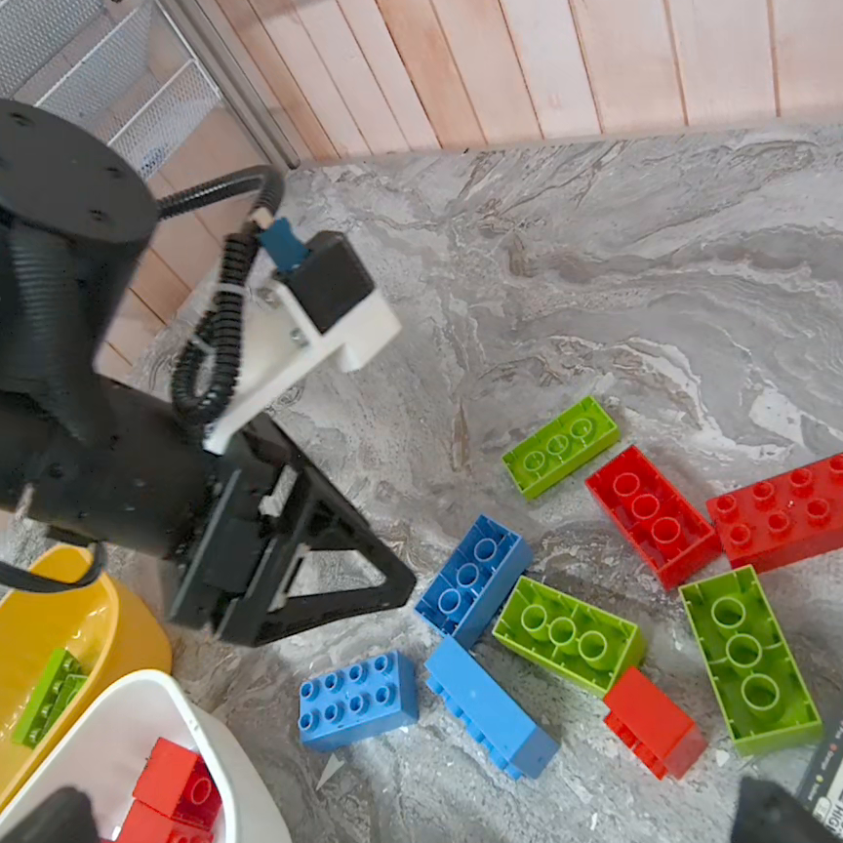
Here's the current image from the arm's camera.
Pushing the green brick at (768, 709) in a straight line until it touches the blue brick at (507, 734): which way does the green brick at (768, 709) travel in the camera's view, right or left? Return JSON.
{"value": "left"}
After releasing the blue brick at (507, 734), which way in the camera image should the wrist move to get to the green brick at (768, 709), right or left? Return JSON.
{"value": "right"}
